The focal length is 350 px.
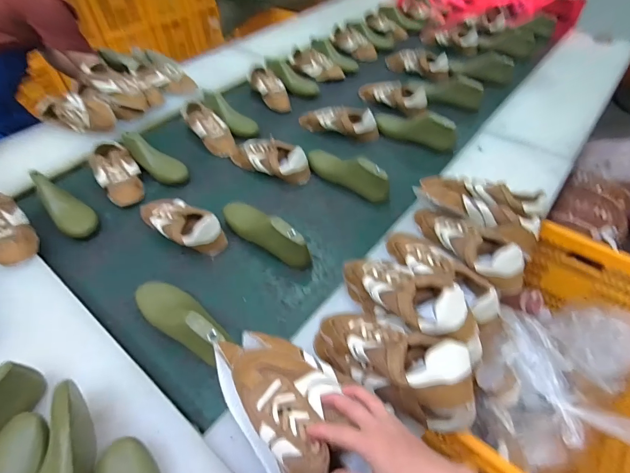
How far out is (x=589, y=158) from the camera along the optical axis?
1.261m

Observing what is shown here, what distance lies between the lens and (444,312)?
49.6 centimetres

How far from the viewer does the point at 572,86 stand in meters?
1.058

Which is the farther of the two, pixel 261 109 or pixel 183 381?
pixel 261 109

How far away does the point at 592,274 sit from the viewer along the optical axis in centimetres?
91.5

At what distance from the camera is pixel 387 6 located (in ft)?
5.496

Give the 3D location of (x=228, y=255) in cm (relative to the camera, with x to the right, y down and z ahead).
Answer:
(-19.7, 4.3, 79.9)

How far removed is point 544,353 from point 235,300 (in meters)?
0.672

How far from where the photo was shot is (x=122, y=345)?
64.5cm

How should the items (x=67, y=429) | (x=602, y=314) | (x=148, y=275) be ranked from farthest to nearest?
(x=602, y=314)
(x=148, y=275)
(x=67, y=429)

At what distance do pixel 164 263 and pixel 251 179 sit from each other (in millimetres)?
329

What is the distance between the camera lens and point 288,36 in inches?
60.91

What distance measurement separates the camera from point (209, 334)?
576mm

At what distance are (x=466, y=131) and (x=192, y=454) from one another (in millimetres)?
1080

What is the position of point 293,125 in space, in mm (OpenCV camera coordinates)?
(-69, -362, 1150)

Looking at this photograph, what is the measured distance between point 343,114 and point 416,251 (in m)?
0.572

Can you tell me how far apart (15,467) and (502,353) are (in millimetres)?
841

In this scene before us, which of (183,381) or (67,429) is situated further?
(183,381)

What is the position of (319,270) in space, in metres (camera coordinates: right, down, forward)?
(0.009, 0.073, 0.756)

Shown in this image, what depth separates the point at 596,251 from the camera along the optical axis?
2.860ft

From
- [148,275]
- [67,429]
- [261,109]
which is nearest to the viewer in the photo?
[67,429]

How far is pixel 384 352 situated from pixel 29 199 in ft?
3.150
